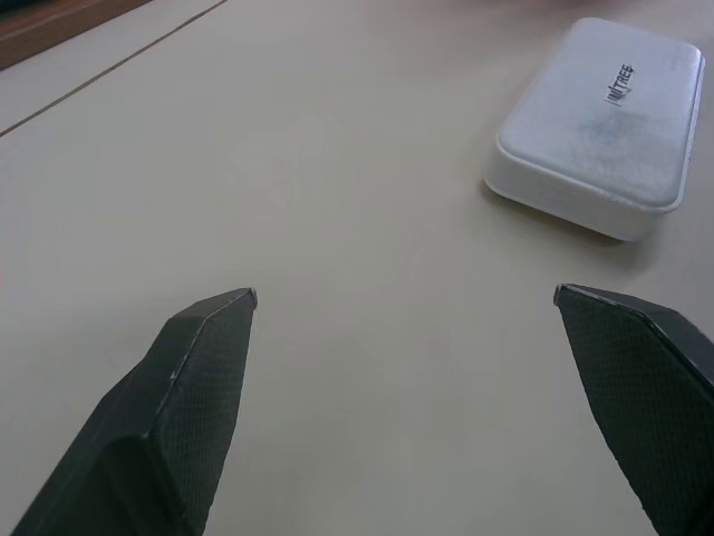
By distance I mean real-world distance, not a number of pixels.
Let me check the distance from point (634, 63) to point (628, 85). Tell me briefly.
Best guess: 26 millimeters.
Which of point (546, 80) and point (556, 168) is at the greater distance from the camera? Answer in a sentence.
Point (546, 80), it's more distant.
depth from camera for point (628, 85)
Tell me briefly.
About 239 millimeters from the camera.
Kindly provide the distance between point (546, 80) and point (573, 149). Tell me briefly.
About 55 millimeters apart.
What's the 3D distance point (617, 104) to point (611, 82)? Tell me briefly.
Just about 21 millimeters.
Which lies at the greater depth: point (611, 82) or point (573, 149)? Tell me briefly.
Point (611, 82), by depth.
